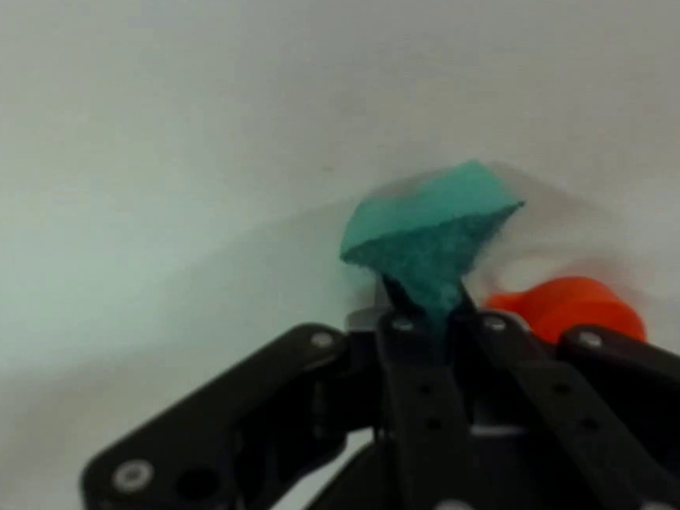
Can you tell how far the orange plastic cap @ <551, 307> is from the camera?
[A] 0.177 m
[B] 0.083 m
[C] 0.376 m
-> [A]
